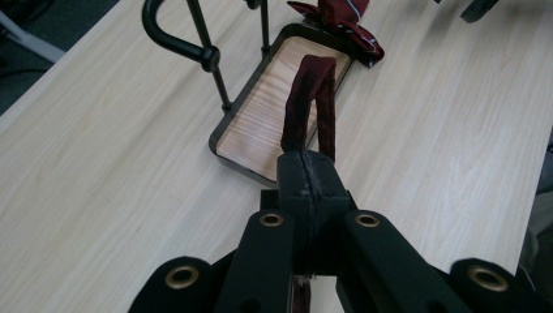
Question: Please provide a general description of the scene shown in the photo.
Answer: A black gripper extends over a light wood-grain table and holds a loop of dark red material. Beyond it stands an item with a dark frame and a wood-grain base, with more dark red fabric lying at its far end.

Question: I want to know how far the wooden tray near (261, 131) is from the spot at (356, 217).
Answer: around 254 mm

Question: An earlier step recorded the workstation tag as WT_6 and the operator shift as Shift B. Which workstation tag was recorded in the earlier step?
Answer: The workstation tag recorded was WT_6.

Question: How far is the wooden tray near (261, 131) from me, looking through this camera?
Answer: around 322 mm

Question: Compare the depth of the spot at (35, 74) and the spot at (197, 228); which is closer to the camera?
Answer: the spot at (197, 228)

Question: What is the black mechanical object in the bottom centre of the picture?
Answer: A robot gripper

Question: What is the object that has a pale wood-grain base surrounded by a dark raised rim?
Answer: A tray-like stand base

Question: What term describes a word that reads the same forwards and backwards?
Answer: A palindrome

